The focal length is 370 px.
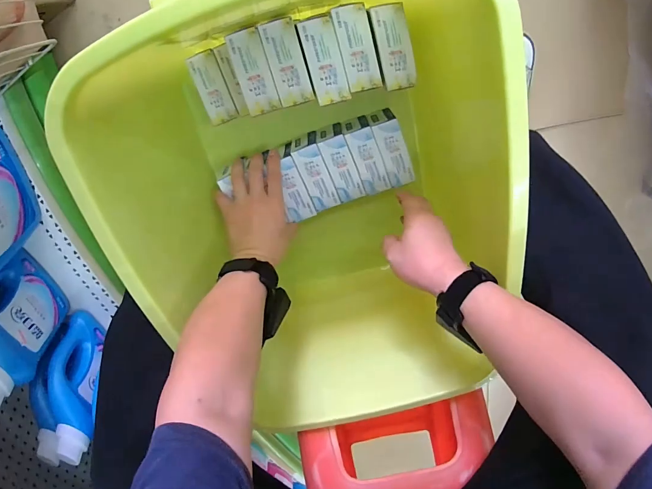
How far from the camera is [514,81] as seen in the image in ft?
0.760

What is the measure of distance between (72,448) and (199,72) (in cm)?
53.6

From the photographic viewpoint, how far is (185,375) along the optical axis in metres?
0.267

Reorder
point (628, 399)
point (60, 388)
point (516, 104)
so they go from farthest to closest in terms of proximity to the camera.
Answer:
point (60, 388)
point (516, 104)
point (628, 399)

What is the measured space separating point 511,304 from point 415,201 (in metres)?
0.170

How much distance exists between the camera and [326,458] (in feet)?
1.493

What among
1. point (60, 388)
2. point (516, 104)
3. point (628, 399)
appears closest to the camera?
point (628, 399)

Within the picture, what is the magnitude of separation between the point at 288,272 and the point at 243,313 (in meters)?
0.317

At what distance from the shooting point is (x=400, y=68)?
0.362m

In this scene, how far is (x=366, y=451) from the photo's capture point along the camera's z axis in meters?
1.316

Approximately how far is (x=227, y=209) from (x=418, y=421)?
22.38 inches

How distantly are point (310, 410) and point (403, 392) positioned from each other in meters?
0.129

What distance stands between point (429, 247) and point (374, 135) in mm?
185

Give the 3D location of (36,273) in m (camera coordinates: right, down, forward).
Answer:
(-0.436, 0.035, 0.432)

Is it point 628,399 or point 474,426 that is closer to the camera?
point 628,399

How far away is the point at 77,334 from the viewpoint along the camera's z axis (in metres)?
0.461

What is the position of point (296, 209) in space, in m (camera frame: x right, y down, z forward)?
(-0.042, -0.050, 0.520)

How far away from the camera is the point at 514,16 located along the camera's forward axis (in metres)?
0.205

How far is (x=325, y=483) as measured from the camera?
42.9 centimetres

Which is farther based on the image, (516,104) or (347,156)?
(347,156)

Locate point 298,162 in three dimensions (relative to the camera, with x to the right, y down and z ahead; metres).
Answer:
(-0.037, -0.107, 0.483)

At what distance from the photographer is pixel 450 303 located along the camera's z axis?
1.091ft

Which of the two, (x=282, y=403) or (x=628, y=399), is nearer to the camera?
(x=628, y=399)
